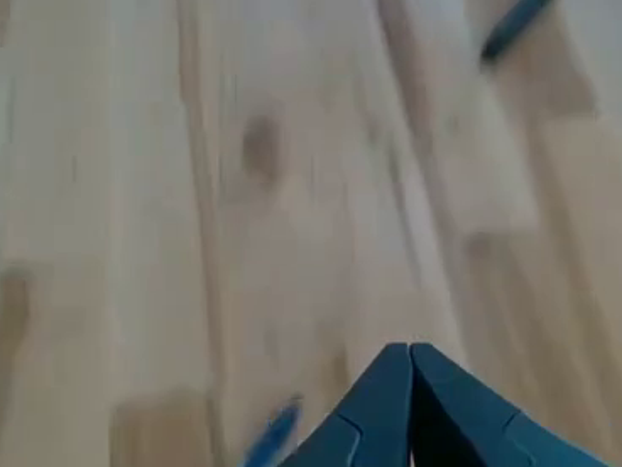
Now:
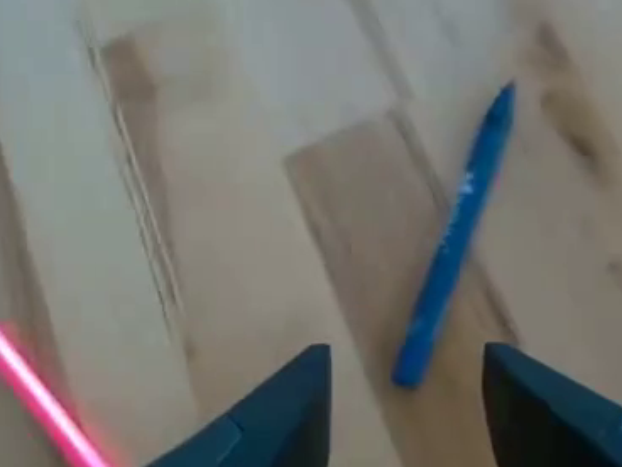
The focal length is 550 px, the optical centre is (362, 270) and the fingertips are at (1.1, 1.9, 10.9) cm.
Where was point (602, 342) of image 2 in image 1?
out of view
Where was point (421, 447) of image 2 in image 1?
out of view
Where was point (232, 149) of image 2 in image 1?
[72, 385]
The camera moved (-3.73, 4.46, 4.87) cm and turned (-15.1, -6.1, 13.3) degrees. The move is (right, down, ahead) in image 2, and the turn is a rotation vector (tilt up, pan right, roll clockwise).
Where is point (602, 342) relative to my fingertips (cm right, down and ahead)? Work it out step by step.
Match in image 1: out of view, so can't triangulate
Depth ≈ 13.9 cm
Right of the camera = (x - centre x) * depth / focal length = (602 - 362) * 13.9 / 550 = 6.1 cm
Down from the camera = (y - centre y) * depth / focal length = (342 - 270) * 13.9 / 550 = 1.8 cm
From the fingertips = (right, down, depth) - fingertips = (6.1, 1.8, 13.9) - (1.1, 1.9, 10.9) = (5.0, -0.1, 3.0) cm
Between the fingers? no
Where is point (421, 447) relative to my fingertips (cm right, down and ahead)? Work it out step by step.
Match in image 1: out of view, so can't triangulate
Depth ≈ 14.4 cm
Right of the camera = (x - centre x) * depth / focal length = (421 - 362) * 14.4 / 550 = 1.5 cm
Down from the camera = (y - centre y) * depth / focal length = (447 - 270) * 14.4 / 550 = 4.6 cm
From the fingertips = (right, down, depth) - fingertips = (1.5, 4.6, 14.4) - (1.1, 1.9, 10.9) = (0.4, 2.7, 3.5) cm
Between the fingers? no
